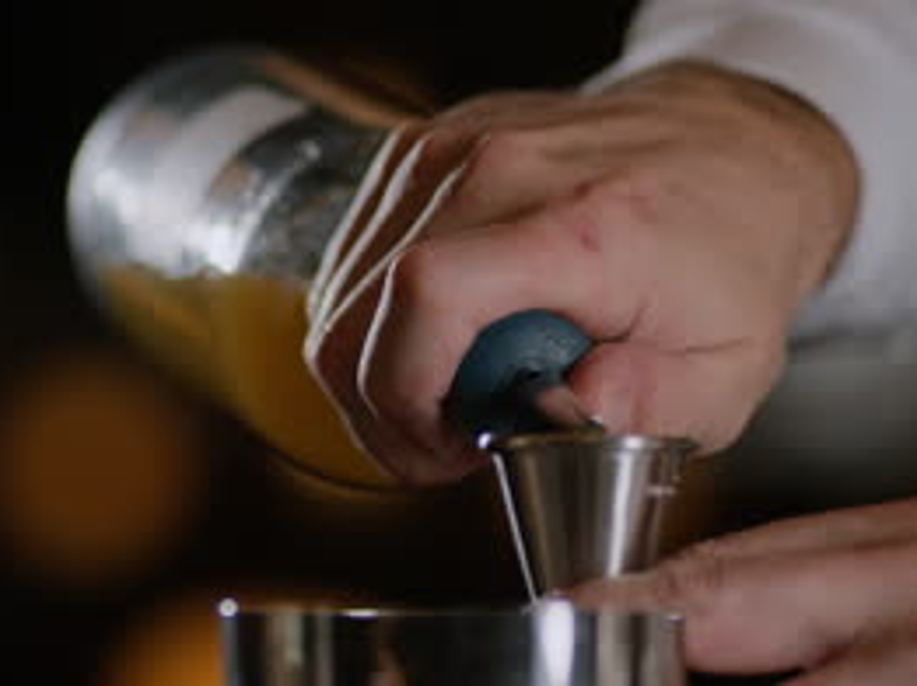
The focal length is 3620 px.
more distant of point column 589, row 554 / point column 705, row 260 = point column 705, row 260
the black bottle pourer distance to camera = 0.70 m
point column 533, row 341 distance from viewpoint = 0.70 m
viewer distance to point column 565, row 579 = 0.65 m
